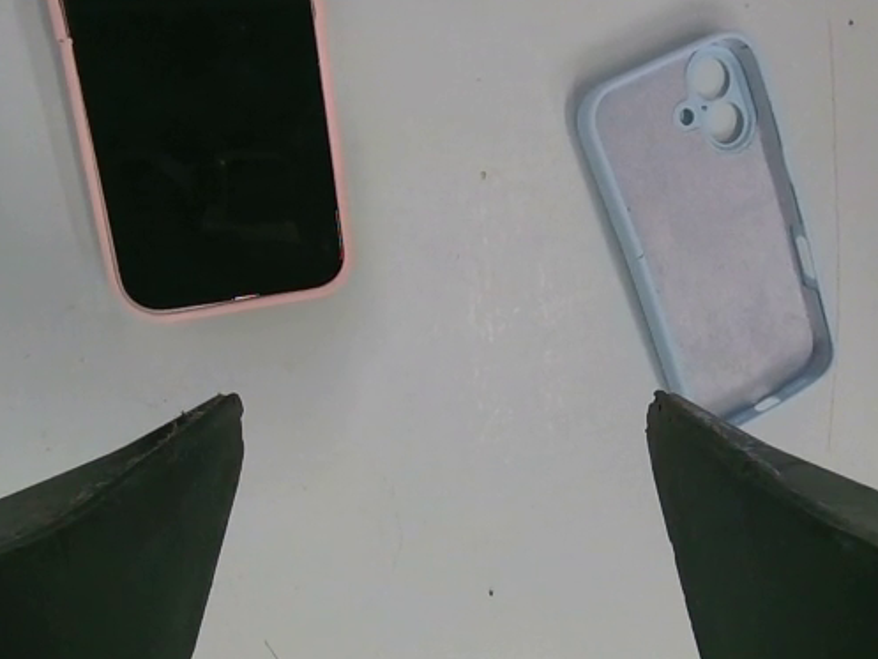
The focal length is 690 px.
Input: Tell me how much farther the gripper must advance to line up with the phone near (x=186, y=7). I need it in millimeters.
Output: About 120 mm, forward only.
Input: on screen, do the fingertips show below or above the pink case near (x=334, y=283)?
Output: The fingertips appear below the pink case near (x=334, y=283) in the 2D image.
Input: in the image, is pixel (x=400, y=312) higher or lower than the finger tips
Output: In the image, pixel (x=400, y=312) appears higher than the finger tips.
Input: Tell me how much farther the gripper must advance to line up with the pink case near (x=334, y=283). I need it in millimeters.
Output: About 76 mm, forward only.
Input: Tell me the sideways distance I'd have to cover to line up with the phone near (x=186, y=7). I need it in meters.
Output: I'd say 0.076 m left.
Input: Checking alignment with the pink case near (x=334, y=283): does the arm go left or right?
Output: Left!
